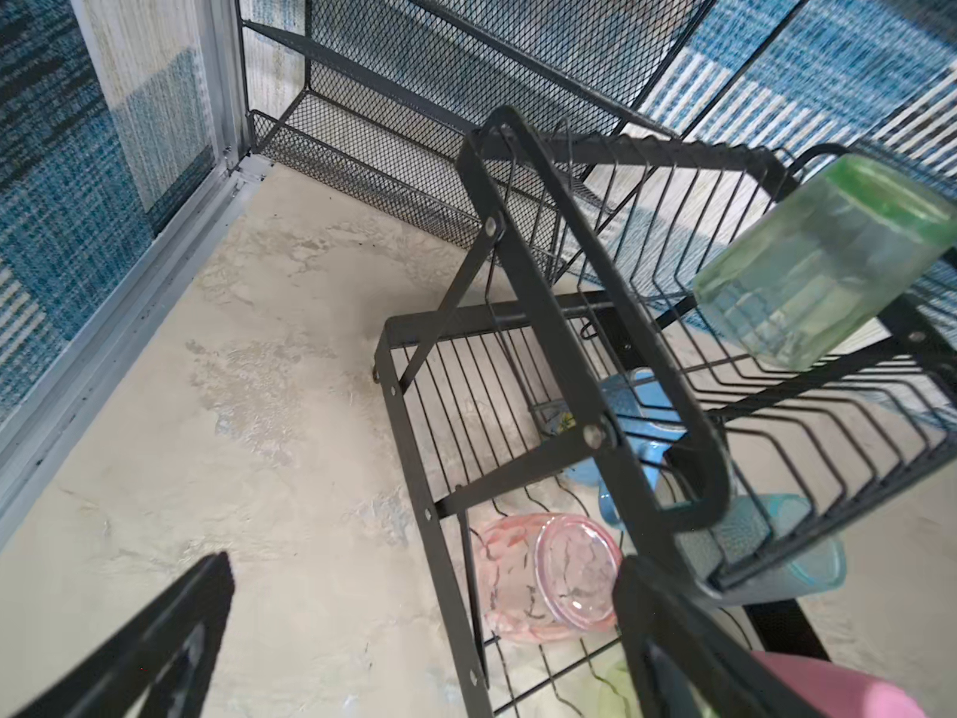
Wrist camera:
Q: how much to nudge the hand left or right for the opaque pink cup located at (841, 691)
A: 26.7 centimeters right
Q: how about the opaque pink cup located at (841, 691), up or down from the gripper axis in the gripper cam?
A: Down
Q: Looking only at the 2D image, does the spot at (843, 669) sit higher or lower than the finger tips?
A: Lower
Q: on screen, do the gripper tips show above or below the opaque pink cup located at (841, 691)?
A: Above
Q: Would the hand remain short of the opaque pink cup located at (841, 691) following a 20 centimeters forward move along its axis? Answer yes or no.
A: No
